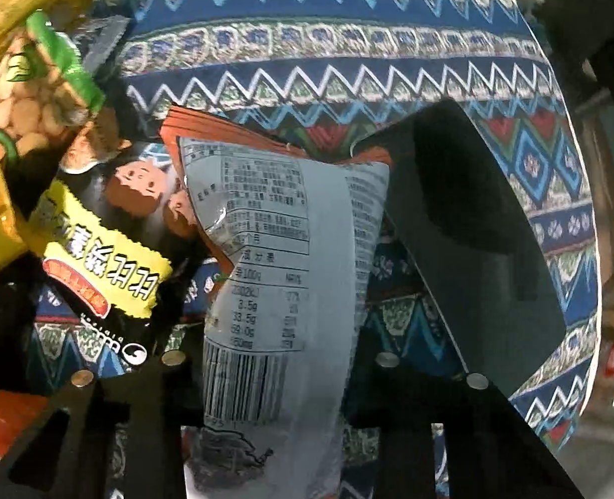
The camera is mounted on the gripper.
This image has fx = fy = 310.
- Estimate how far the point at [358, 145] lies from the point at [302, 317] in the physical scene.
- Somewhere around 0.100 m.
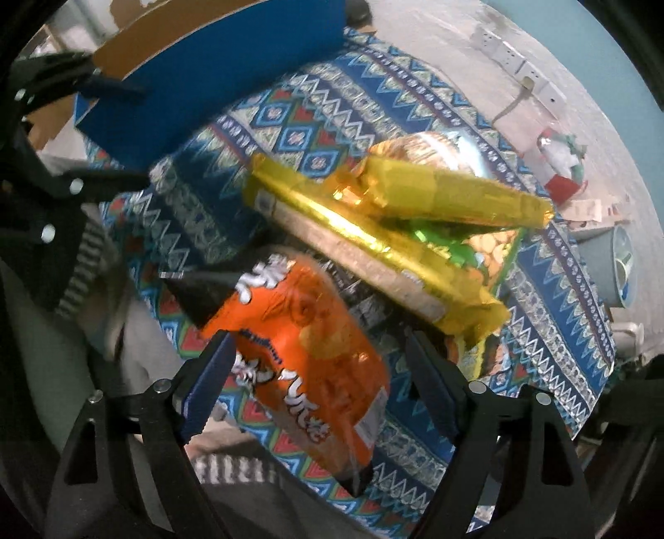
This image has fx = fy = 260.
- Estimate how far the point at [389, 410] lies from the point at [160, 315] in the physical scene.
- Somewhere around 0.208 m.
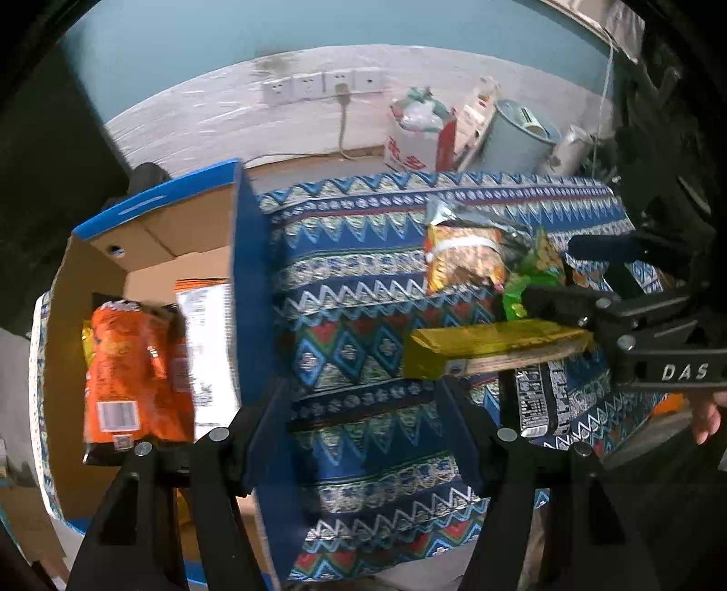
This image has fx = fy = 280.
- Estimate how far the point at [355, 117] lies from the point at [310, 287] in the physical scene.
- Somewhere around 0.723 m.
